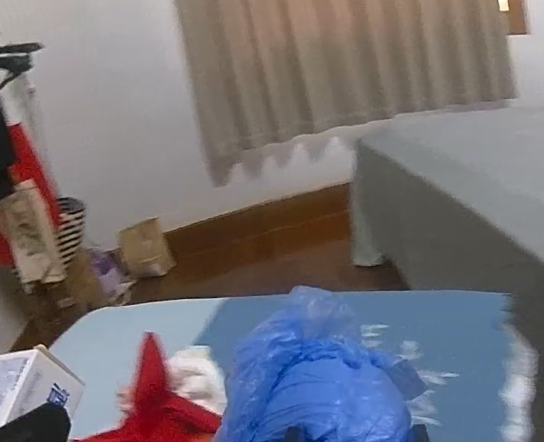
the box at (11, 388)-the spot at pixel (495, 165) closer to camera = box at (11, 388)
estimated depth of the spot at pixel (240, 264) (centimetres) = 219.3
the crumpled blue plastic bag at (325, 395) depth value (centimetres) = 12.1
